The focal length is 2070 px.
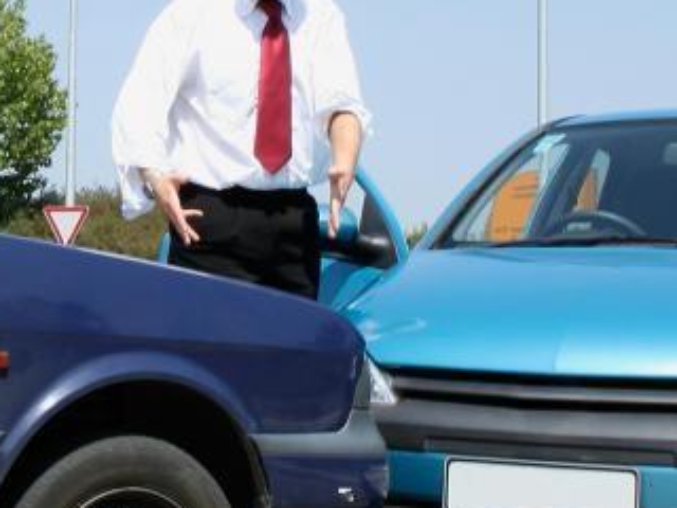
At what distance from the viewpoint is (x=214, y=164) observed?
242 inches

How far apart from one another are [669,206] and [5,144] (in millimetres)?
30543

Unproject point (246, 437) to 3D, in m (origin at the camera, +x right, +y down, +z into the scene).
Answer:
(-0.21, 0.42, 4.84)

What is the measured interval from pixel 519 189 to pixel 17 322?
111 inches

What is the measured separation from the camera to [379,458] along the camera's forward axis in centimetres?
511

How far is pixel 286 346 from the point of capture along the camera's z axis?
4.98m

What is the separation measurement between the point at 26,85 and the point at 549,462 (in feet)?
105

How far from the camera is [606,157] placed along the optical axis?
689 centimetres

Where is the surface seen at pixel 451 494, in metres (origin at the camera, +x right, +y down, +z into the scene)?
(0.28, 0.61, 5.34)

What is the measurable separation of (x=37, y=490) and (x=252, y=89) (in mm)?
1971

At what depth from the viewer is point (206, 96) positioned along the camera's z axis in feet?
20.2

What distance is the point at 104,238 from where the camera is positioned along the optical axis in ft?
137

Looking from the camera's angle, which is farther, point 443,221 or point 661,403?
point 443,221

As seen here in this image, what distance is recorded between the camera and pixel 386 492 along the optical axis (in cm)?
519

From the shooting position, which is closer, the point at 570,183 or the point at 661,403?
the point at 661,403

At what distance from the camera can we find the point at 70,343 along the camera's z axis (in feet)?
14.9

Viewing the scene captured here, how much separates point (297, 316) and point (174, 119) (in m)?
1.39

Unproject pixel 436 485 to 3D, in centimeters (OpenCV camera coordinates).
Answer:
(25, 59, 537)

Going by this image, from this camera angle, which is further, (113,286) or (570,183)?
(570,183)

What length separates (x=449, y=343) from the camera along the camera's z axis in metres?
5.49

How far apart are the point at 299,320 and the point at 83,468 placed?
0.75 meters
